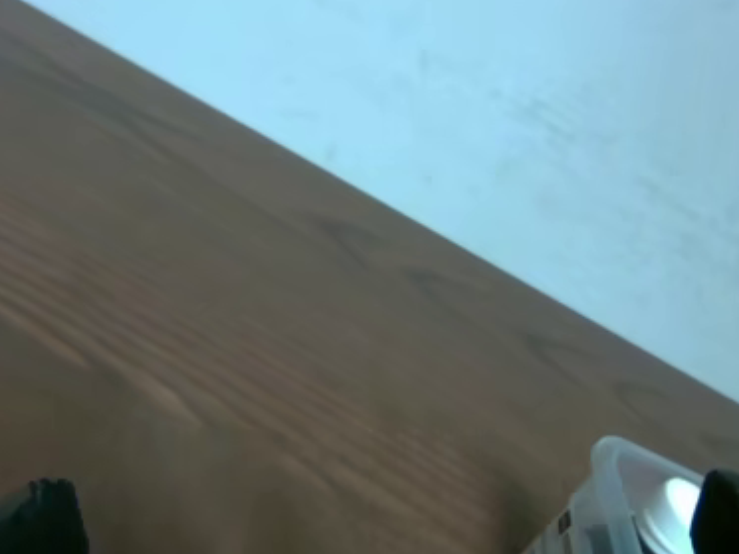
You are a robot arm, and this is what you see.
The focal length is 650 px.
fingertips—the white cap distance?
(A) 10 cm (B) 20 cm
B
